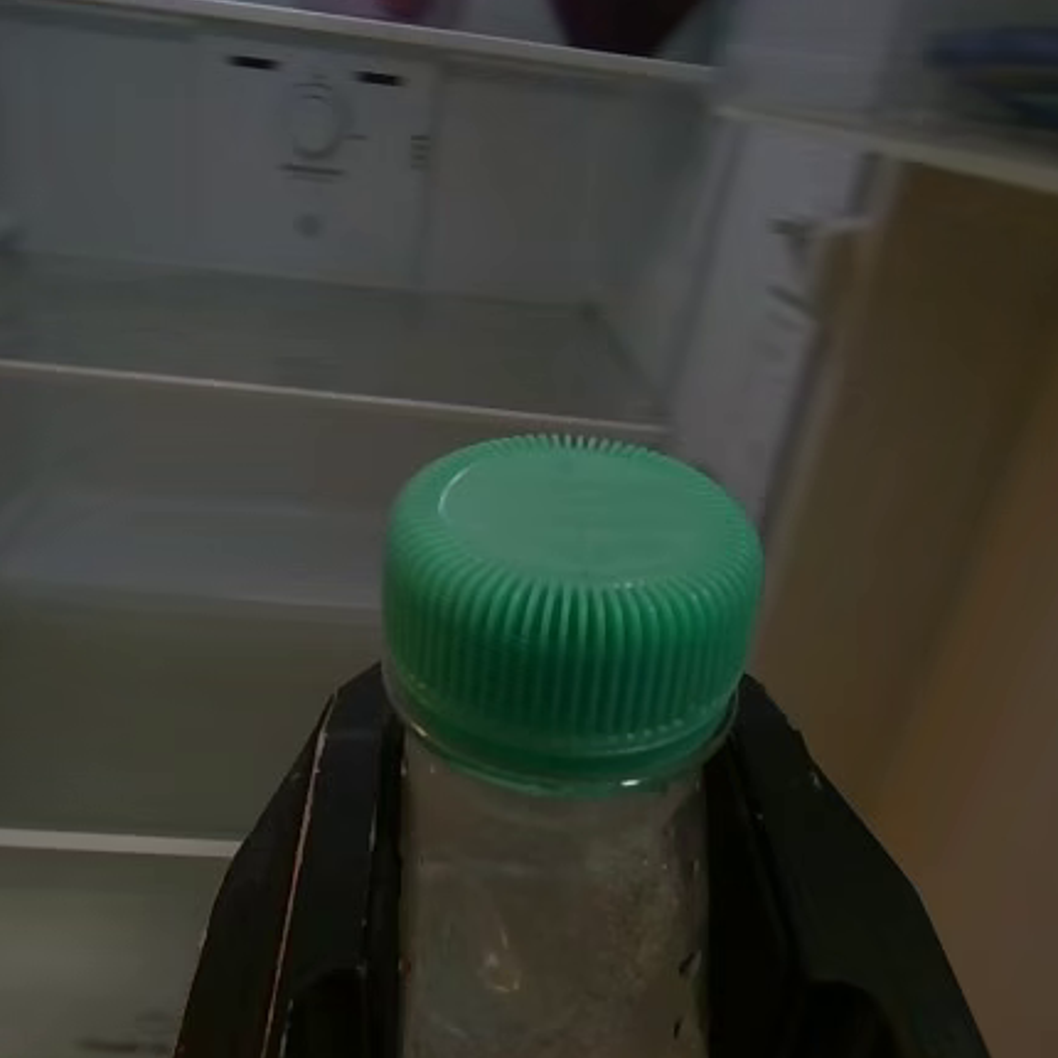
Edge to edge, the green ribbed cap spans 2.6cm.
The green ribbed cap is at a depth of 6.6cm.
